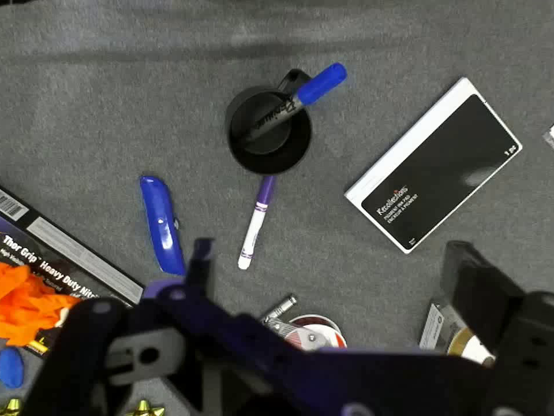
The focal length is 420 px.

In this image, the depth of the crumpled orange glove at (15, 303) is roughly 18.7 inches.
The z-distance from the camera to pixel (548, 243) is 24.4 inches.
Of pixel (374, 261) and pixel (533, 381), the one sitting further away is pixel (374, 261).
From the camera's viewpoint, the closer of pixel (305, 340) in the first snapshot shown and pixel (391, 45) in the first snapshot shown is pixel (391, 45) in the first snapshot shown.
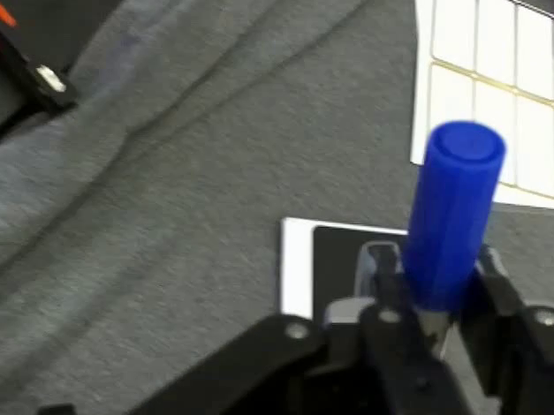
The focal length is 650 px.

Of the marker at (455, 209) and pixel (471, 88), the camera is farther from pixel (471, 88).
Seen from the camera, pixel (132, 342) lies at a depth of 17.2 inches.
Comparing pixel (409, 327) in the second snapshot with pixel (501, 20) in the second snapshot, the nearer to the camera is pixel (409, 327) in the second snapshot.
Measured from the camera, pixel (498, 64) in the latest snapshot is 24.7 inches away.
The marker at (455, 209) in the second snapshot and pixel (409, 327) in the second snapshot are 1.2 inches apart.
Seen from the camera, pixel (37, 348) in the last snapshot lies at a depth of 16.3 inches.
